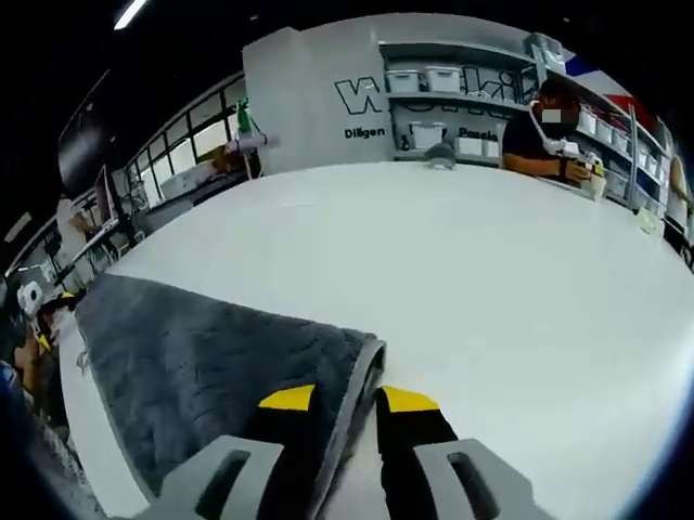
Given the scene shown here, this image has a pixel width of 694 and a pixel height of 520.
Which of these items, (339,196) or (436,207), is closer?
(436,207)

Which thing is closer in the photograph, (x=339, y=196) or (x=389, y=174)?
(x=339, y=196)

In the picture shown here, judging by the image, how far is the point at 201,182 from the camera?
2.007 m

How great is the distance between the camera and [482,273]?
0.664 ft

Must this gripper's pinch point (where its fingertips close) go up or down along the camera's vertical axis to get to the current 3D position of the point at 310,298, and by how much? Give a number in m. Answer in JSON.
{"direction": "up", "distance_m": 0.037}

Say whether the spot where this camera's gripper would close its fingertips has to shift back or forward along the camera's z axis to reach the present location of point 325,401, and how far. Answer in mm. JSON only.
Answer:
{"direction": "back", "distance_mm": 35}

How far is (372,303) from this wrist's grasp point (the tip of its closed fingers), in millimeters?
74

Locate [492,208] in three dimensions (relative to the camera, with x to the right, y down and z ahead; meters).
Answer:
(0.266, -0.129, 0.345)

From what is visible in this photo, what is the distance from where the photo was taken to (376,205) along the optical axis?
0.403 metres

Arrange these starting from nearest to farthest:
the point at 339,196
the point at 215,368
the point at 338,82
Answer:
the point at 215,368 < the point at 339,196 < the point at 338,82

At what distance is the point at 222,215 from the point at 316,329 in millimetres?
571

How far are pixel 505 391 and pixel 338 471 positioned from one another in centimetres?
10.9

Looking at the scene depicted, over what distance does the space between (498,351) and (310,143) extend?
281.1cm

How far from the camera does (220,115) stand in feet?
8.928

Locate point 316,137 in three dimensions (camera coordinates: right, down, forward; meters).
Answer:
(-0.377, -1.663, 2.294)

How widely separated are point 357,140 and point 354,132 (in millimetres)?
102

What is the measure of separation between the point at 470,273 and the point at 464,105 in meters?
2.679

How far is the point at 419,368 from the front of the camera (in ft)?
0.444

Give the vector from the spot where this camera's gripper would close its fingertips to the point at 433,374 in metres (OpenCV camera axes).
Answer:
(0.043, 0.006, 0.002)

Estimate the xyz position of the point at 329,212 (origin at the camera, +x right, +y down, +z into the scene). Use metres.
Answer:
(-0.034, -0.119, 0.400)

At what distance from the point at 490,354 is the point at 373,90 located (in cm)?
278.4

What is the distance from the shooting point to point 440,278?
0.676 ft

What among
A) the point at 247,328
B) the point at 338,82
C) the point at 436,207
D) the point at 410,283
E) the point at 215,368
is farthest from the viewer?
the point at 338,82

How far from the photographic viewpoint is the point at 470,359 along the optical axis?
0.435ft

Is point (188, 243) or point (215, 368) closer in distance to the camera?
point (215, 368)

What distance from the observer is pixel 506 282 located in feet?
0.610

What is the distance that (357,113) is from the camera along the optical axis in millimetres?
2095
